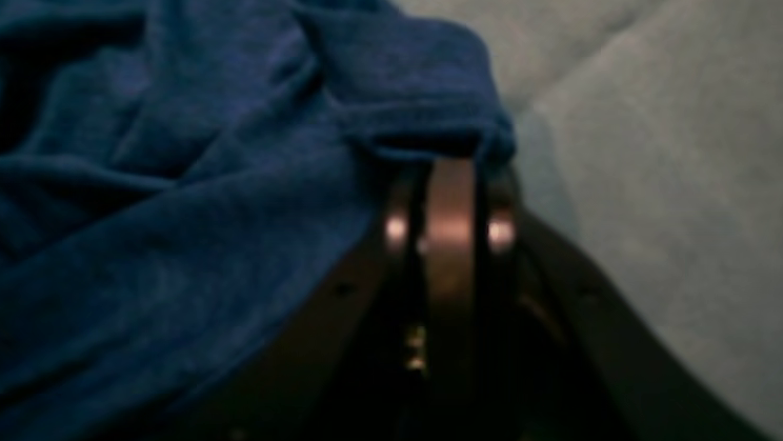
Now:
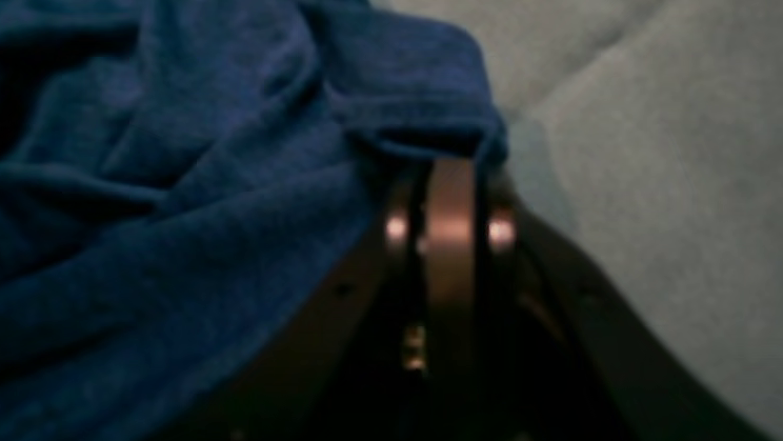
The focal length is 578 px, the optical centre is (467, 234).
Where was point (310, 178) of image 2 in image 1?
[318, 166]
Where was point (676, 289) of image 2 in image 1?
[689, 279]
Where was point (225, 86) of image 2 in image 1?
[231, 74]
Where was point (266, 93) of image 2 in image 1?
[274, 80]
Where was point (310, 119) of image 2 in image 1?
[318, 107]
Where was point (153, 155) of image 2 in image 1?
[161, 145]
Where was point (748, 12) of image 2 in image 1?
out of view
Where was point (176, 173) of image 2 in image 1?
[184, 162]
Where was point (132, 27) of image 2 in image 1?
[139, 17]
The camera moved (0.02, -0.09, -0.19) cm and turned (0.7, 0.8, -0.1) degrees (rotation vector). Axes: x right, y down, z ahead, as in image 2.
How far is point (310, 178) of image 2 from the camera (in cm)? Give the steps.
Match in image 1: (318, 166)
Lens distortion: small
Without the rotation = (318, 166) rotated by (-0.7, -0.8, 0.1) degrees = (310, 173)
Disparity in y = 173 - 178 = -5 px, too small to triangulate
Estimated depth: about 12.5 cm
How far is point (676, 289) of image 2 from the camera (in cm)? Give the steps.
Match in image 1: (689, 279)
Lens distortion: small
Without the rotation = (689, 279) rotated by (-0.7, -0.8, 0.1) degrees = (680, 286)
Disparity in x = 680 - 676 = 4 px, too small to triangulate
Estimated depth: about 12.3 cm
